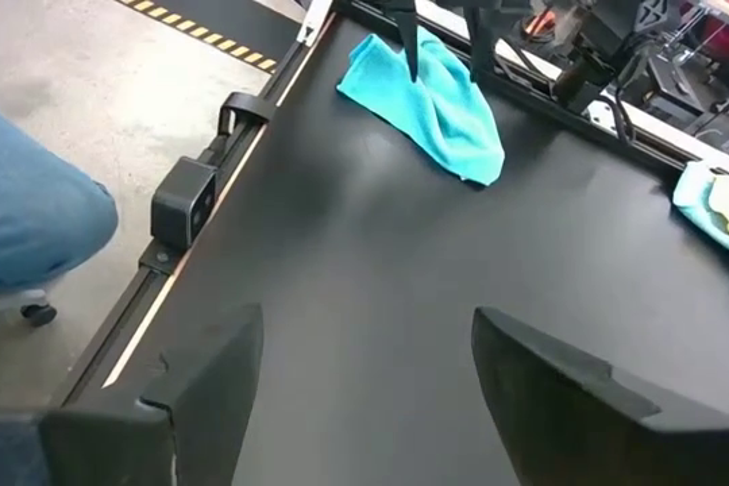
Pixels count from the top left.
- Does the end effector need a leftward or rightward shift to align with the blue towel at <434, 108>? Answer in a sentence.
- The blue towel at <434, 108> lies to the gripper's right.
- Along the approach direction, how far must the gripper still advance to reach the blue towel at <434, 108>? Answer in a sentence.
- In the pointing direction, the distance still to close between the jaws and the blue towel at <434, 108> is 394 mm.
